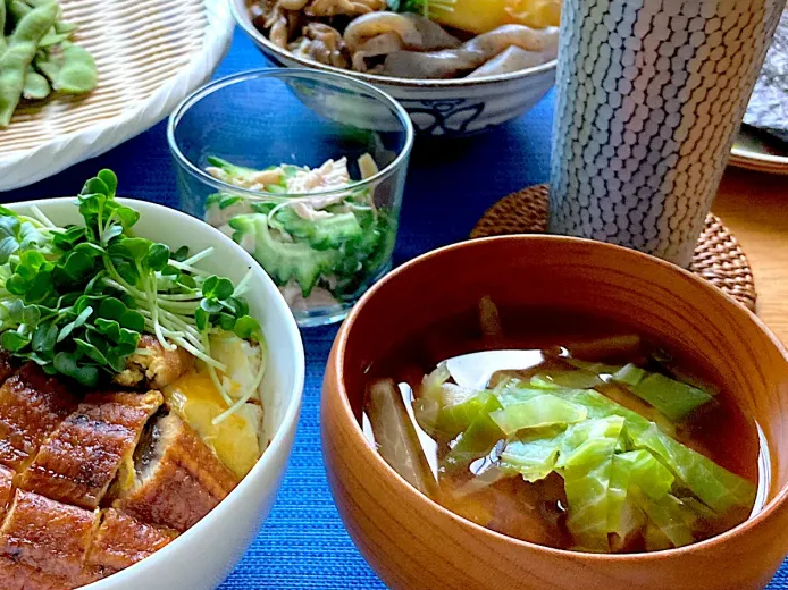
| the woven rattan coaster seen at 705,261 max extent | 9.8 cm |
